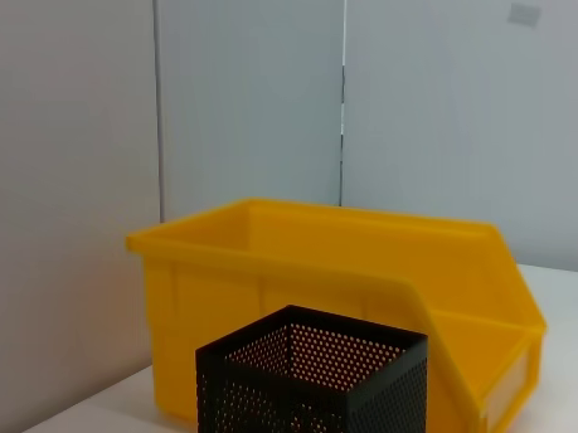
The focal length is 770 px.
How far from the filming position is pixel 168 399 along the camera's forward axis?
0.468 m

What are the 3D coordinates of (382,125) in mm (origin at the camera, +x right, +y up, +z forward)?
(106, 105, 887)

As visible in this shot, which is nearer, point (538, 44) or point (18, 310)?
point (18, 310)

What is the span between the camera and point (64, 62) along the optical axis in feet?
1.495

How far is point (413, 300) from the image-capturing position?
36.0 cm

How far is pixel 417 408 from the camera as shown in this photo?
319mm

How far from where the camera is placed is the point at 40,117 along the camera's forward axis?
444 millimetres

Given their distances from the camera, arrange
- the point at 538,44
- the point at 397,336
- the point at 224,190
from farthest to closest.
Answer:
the point at 538,44 → the point at 224,190 → the point at 397,336

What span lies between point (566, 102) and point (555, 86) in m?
0.020

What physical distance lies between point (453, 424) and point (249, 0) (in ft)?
1.362

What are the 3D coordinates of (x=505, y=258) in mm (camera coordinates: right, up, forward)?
(129, -25, 472)

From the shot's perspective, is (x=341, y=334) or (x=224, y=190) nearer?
(x=341, y=334)

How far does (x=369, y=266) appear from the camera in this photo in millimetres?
507

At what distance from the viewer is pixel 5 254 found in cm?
43.1

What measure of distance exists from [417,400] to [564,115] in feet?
1.887

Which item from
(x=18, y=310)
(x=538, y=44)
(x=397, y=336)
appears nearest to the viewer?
(x=397, y=336)

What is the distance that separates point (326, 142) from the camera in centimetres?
84.9

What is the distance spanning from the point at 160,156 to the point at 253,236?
0.299ft

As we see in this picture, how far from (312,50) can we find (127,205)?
1.092ft

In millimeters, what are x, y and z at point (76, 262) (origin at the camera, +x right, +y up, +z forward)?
(-136, -30, 485)

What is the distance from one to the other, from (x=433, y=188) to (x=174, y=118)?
404 millimetres

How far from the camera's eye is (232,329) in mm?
426

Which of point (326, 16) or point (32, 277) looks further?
point (326, 16)
